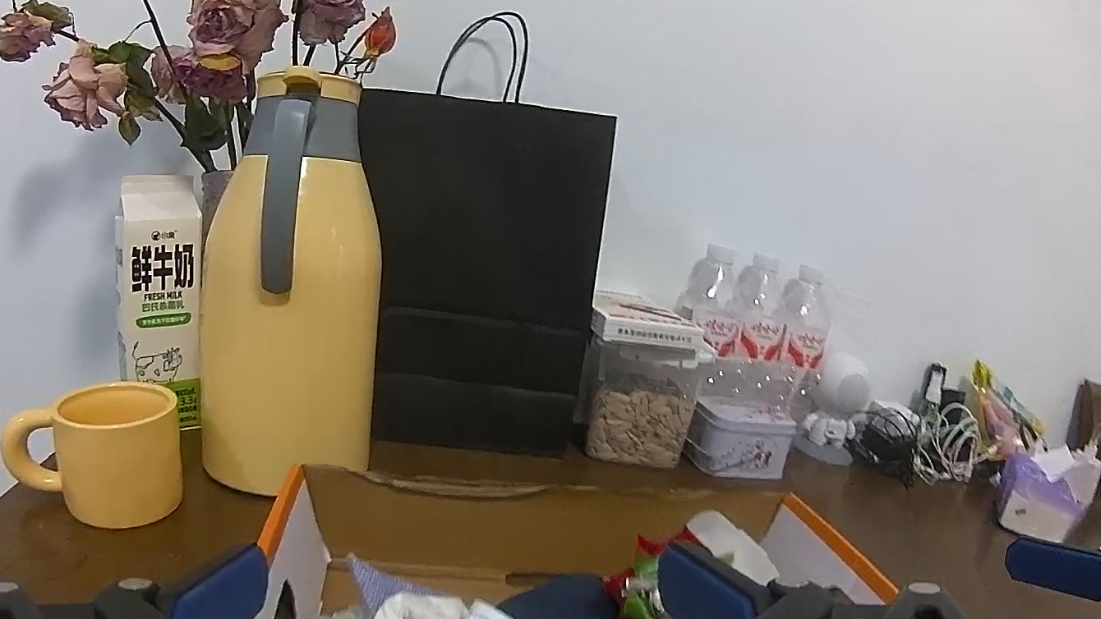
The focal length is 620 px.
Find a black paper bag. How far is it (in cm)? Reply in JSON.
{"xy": [489, 274], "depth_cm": 55.7}
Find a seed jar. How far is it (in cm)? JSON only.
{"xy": [641, 405], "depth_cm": 57.7}
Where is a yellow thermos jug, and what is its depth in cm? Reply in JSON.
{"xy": [292, 340], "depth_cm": 41.6}
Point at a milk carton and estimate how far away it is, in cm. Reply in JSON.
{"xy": [160, 299], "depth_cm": 49.2}
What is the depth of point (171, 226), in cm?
47.8
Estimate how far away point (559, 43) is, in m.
0.59
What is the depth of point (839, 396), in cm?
65.3
